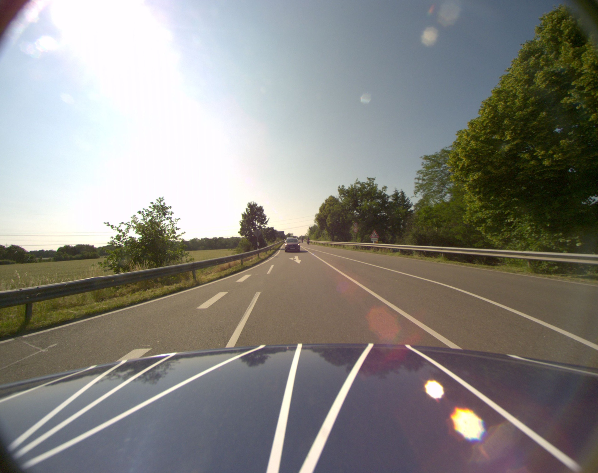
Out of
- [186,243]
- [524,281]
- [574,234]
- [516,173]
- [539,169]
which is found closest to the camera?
[524,281]

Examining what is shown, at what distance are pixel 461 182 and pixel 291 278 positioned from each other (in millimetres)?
9639

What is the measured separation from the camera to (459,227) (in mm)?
20740

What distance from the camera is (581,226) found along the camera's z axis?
8116mm

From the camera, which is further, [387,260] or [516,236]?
[387,260]

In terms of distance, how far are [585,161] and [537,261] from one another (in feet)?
11.9

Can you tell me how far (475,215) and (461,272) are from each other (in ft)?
20.7

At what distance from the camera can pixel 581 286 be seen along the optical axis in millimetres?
6212

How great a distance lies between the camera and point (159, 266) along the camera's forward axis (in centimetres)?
1073

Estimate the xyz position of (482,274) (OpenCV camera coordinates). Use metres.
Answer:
(7.20, 1.39, 8.29)

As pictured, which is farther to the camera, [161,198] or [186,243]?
[186,243]

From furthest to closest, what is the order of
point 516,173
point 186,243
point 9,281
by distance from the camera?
1. point 9,281
2. point 186,243
3. point 516,173

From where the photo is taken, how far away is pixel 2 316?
381 centimetres

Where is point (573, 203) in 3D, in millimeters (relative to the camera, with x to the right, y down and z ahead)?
(10570, -1369, 8113)

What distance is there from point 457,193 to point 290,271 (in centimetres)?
1945

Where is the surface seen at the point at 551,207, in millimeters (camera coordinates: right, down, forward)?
(10594, -1298, 8853)

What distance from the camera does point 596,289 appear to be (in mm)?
5936

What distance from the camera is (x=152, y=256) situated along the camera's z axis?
34.9 ft

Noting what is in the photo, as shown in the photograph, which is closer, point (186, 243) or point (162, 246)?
point (162, 246)

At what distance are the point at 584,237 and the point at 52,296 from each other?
16799mm

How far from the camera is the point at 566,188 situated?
29.2ft

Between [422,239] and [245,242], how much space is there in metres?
23.7

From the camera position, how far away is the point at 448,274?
855 centimetres
